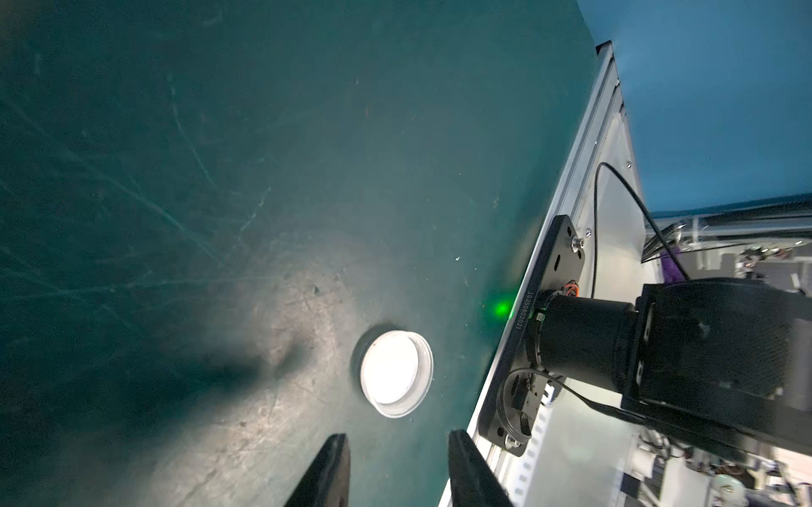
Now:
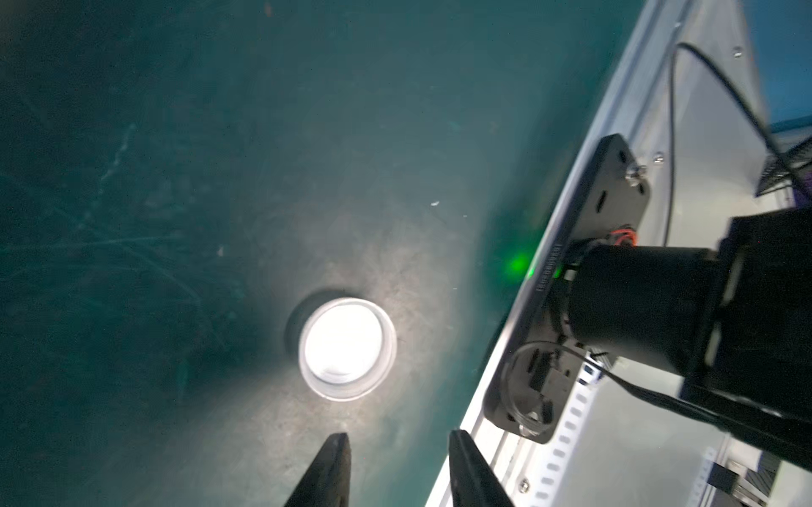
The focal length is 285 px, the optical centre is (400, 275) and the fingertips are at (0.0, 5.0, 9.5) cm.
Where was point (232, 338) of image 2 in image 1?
[316, 361]
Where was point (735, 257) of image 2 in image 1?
[648, 310]
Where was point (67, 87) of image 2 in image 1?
[229, 155]
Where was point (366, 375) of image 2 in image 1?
[407, 395]
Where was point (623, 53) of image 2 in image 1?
[567, 159]
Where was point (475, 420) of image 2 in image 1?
[473, 434]
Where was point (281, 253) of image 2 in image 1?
[354, 292]
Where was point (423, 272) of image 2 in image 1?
[447, 312]
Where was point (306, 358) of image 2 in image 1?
[365, 379]
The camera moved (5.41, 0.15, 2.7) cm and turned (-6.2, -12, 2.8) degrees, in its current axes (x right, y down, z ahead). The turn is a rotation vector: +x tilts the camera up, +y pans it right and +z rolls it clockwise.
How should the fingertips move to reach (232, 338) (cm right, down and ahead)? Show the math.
In image 1: (316, 361)
Lens distortion: small
Corrected for the turn = (316, 361) rotated by (6.2, 12, -2.8) degrees = (383, 328)
Shift in x = 383 - 232 = 151 px
Pixels from centre = 383 - 400 = -17 px
Depth = (focal length × move right - pixels from centre × move ahead) / shift = (285 × 5.41 - (-17) × 2.7) / 151 = (1541.85 - (-45.9)) / 151 = 1587.75 / 151 = 10.5 cm
Right of the camera = (x - centre x) × depth / focal length = (232 - 400) × 10.5 / 285 = -6.2 cm
Down from the camera = (y - centre y) × depth / focal length = (338 - 275) × 10.5 / 285 = 2.3 cm
Offset = (right, down, depth) - fingertips = (-6.2, 2.3, 10.5) - (0.0, 5.0, 9.5) = (-6.2, -2.7, 1.0) cm
Between the fingers? no
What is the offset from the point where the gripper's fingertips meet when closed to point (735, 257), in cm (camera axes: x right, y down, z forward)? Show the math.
In image 1: (648, 310)
Lens distortion: small
Corrected for the turn = (648, 310) rotated by (6.2, 12, -2.8) degrees = (777, 267)
Shift in x = 777 - 735 = 42 px
Pixels from centre = 777 - 400 = 377 px
Depth = (focal length × move right - pixels from centre × move ahead) / shift = (285 × 5.41 - 377 × 2.7) / 42 = (1541.85 - 1017.9) / 42 = 523.95 / 42 = 12.5 cm
Right of the camera = (x - centre x) × depth / focal length = (735 - 400) × 12.5 / 285 = 14.7 cm
Down from the camera = (y - centre y) × depth / focal length = (257 - 275) × 12.5 / 285 = -0.8 cm
Offset = (right, down, depth) - fingertips = (14.7, -0.8, 12.5) - (0.0, 5.0, 9.5) = (14.7, -5.8, 3.0) cm
Between the fingers? no
